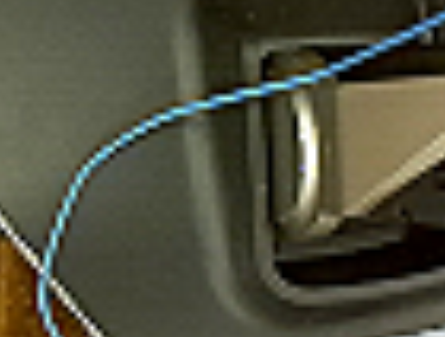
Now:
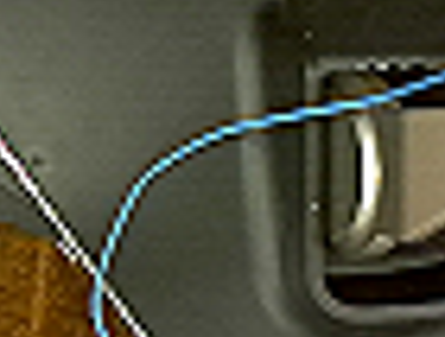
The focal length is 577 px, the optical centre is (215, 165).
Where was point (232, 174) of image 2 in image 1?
[175, 159]
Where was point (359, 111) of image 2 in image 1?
[297, 88]
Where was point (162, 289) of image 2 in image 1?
[109, 280]
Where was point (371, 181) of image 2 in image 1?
[310, 158]
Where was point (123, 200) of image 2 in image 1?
[66, 191]
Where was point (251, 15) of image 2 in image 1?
out of view
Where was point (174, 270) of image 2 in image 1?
[121, 260]
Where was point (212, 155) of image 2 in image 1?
[154, 141]
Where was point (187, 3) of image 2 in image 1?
out of view
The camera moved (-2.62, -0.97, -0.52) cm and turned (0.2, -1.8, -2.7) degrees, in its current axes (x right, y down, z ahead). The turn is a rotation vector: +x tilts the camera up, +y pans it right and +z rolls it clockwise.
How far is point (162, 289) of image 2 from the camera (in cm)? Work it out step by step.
In image 1: (109, 280)
Lens distortion: small
Without the rotation = (109, 280) rotated by (-0.2, 1.8, 2.7) degrees = (122, 277)
Parallax in x = 122 − 162 = -40 px
Pixels from centre = 122 − 215 = -93 px
Depth = (focal length × move right − pixels from centre × move ahead) / parallax = (577 × (-2.62) − (-93) × (-0.52)) / (-40) = (-1511.74 − 48.36) / (-40) = -1560.1 / (-40) = 39.0 cm
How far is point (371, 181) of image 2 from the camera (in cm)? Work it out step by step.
In image 1: (310, 158)
Lens distortion: small
Without the rotation = (310, 158) rotated by (-0.2, 1.8, 2.7) degrees = (329, 165)
Parallax in x = 329 − 371 = -42 px
Pixels from centre = 329 − 215 = 114 px
Depth = (focal length × move right − pixels from centre × move ahead) / parallax = (577 × (-2.62) − 114 × (-0.52)) / (-42) = (-1511.74 − (-59.28)) / (-42) = -1452.46 / (-42) = 34.6 cm
